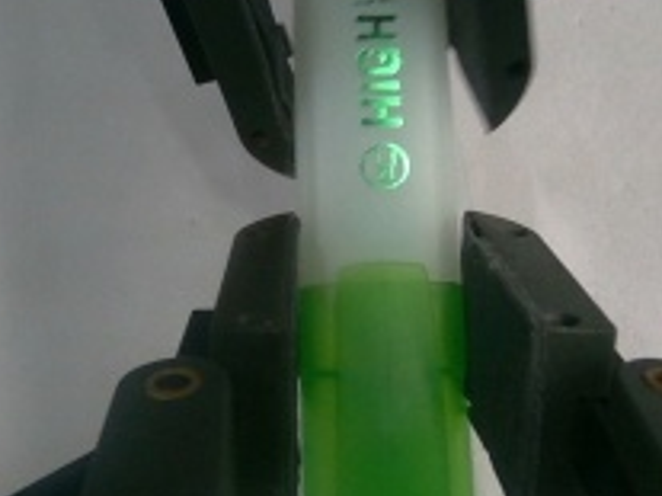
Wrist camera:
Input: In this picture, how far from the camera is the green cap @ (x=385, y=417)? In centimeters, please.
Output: 7.9
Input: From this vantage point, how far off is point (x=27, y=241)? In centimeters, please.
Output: 14.2
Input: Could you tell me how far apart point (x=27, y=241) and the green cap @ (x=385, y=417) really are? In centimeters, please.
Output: 9.6
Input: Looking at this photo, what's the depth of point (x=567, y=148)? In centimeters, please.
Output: 14.3
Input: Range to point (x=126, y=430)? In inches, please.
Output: 2.4
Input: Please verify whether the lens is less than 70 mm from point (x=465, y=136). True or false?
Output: False.
